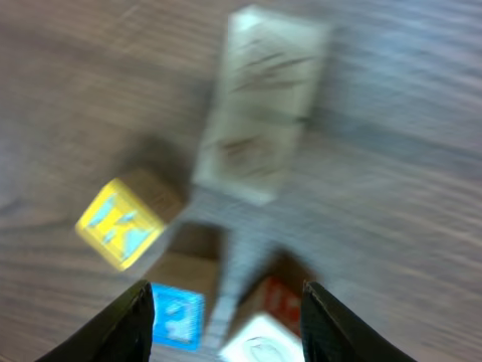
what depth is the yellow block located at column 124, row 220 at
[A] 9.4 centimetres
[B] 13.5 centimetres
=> [B]
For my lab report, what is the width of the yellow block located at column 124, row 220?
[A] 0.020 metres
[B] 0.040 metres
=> [B]
